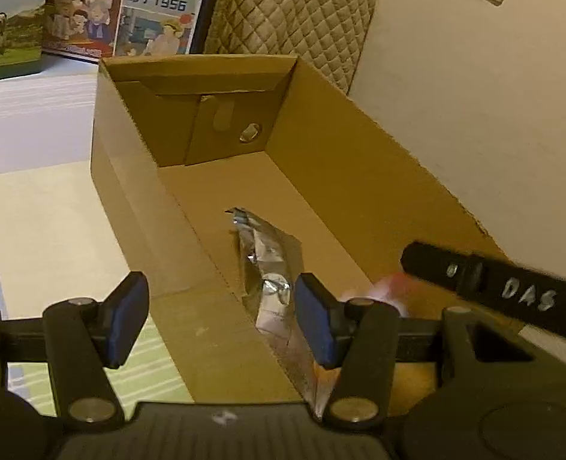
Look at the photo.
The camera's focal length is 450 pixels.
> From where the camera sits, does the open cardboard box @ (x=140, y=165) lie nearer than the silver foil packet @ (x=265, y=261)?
Yes.
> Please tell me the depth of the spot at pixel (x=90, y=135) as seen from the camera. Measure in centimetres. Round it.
45 centimetres.
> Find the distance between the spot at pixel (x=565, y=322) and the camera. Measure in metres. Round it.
0.13 metres.
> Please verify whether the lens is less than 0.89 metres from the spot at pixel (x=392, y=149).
Yes.
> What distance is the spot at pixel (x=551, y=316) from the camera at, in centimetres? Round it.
13 centimetres.
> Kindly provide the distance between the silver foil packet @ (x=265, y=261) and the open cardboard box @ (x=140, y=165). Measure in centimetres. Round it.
12 centimetres.
